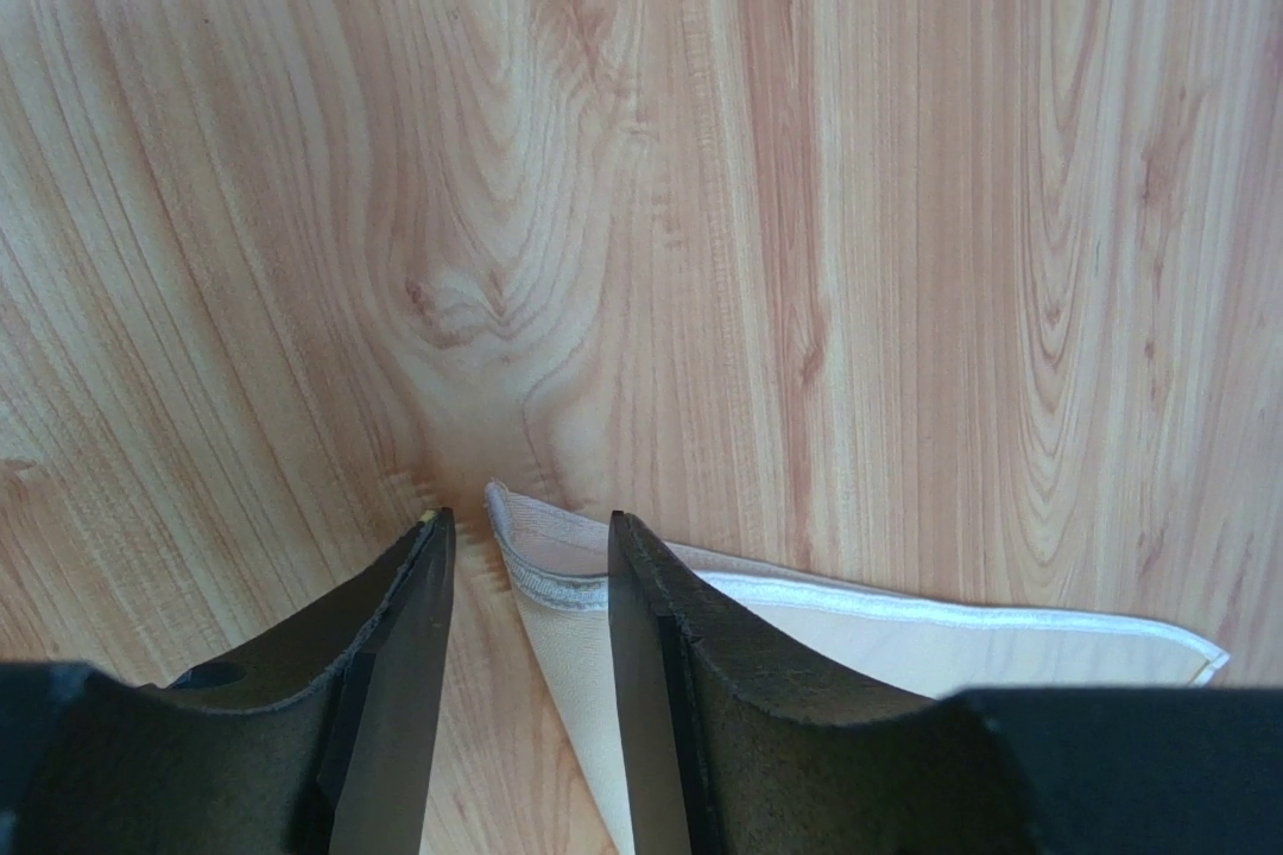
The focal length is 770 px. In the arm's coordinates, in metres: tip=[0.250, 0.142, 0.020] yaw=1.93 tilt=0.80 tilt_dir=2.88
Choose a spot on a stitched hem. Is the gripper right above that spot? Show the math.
Stitched hem: pixel (923, 607)
Where the gripper would land: (503, 515)
Gap right in the picture ≈ 0.160 m
Gap up in the picture ≈ -0.061 m
Picture right, in the arm's axes = (cos(yaw), sin(yaw)) = (cos(1.93), sin(1.93)) = (-0.352, 0.936)
Picture up, in the arm's axes = (-sin(yaw), cos(yaw)) = (-0.936, -0.352)
Move = gap right × picture right + gap up × picture up = 0.160 × (-0.352, 0.936) + (-0.061) × (-0.936, -0.352) = (0.001, 0.171) m
New position = tip + move = (0.250, 0.142) + (0.001, 0.171) = (0.251, 0.313) m
Distance to move = √(0.001² + 0.171²) = 0.171 m
Lined up (within 0.02 m)? 0.171 ≥ 0.02, so no
